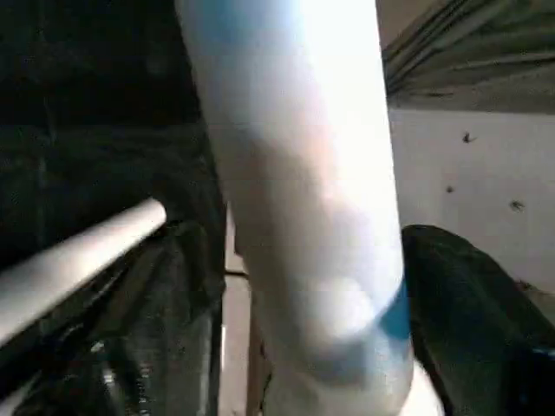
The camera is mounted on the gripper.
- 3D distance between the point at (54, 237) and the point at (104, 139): 9 cm.
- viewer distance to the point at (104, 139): 28 cm.
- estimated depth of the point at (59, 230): 24 cm.
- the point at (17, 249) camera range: 21 cm.
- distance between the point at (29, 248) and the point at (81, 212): 5 cm.
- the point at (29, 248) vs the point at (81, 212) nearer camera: The point at (29, 248).
